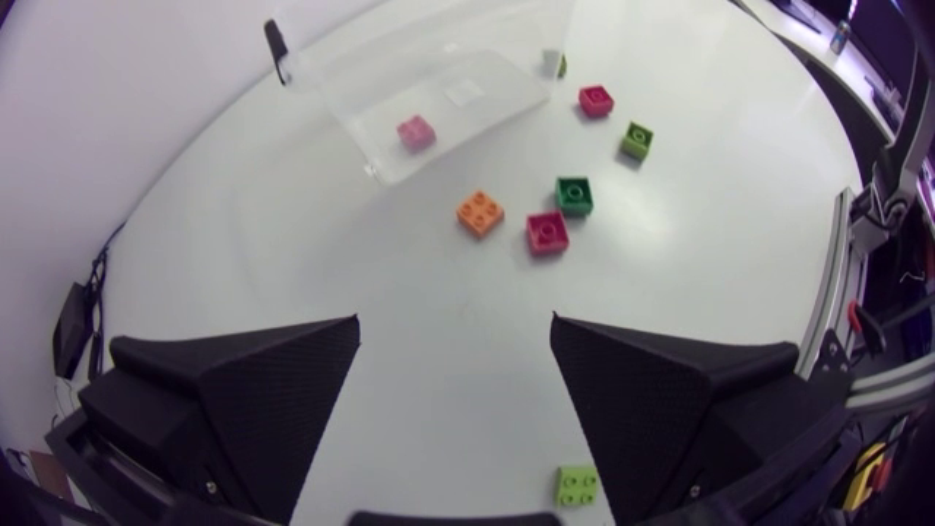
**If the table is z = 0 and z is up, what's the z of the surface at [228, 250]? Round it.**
0 centimetres.

